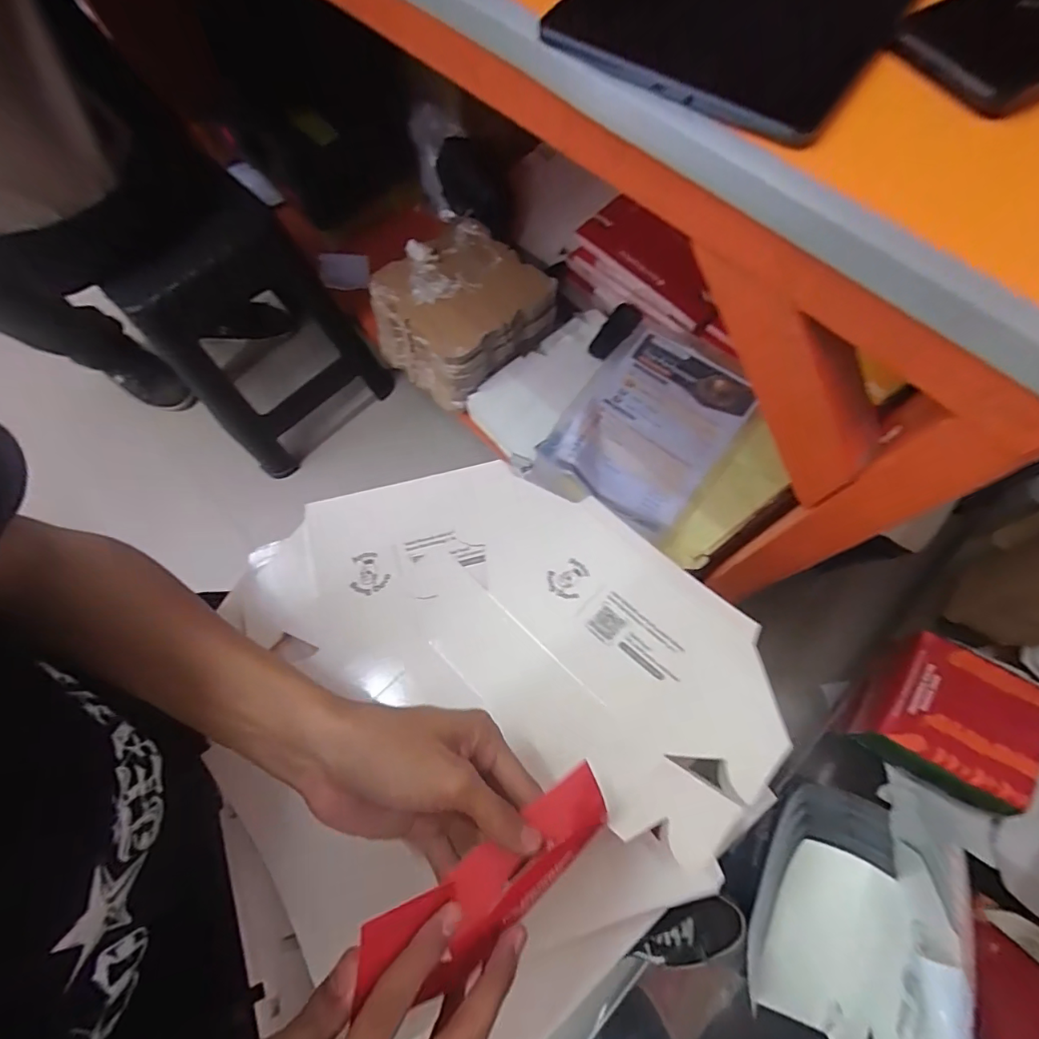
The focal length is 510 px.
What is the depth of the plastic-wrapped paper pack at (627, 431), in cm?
77.4
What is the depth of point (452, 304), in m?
0.894
